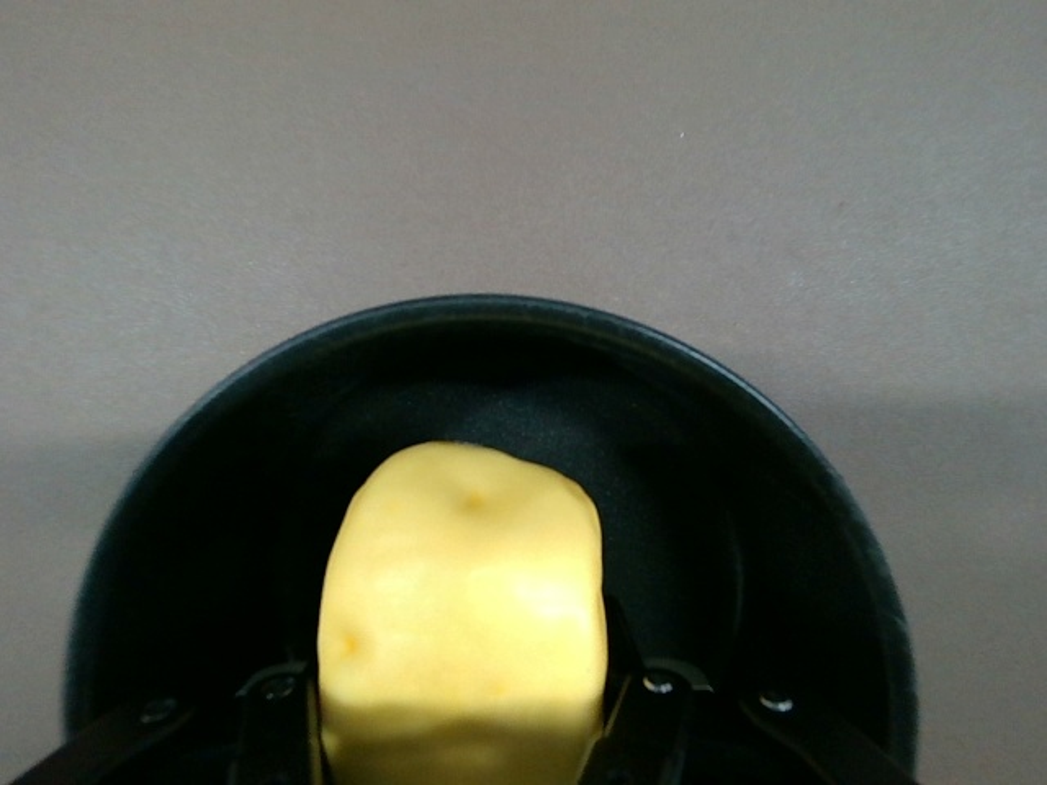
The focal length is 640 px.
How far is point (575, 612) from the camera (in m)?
0.11
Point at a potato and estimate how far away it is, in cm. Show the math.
Position in the image: (462, 614)
Endpoints: (319, 613), (604, 613)
Apparent span = 604 - 319 = 285 px
True span ≈ 5.1 cm
Depth = focal length * true span / apparent span = 640 * 5.1 / 285 = 11.5 cm
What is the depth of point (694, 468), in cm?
20.1
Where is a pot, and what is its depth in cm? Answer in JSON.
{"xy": [215, 493], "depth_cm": 15.8}
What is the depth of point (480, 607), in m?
0.11
